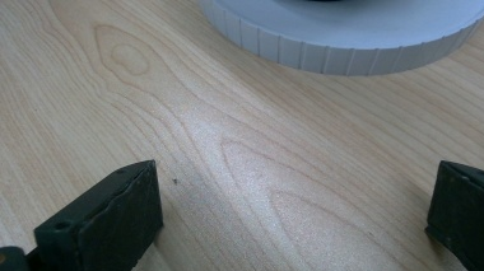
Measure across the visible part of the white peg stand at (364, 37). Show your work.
Physical span ≈ 11.2 cm
Endpoints: (228, 37), (468, 37)
Span in the image = 468 - 228 = 240 px
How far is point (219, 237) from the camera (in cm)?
9.3
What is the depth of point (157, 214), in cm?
8.3
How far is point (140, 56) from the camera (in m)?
0.13
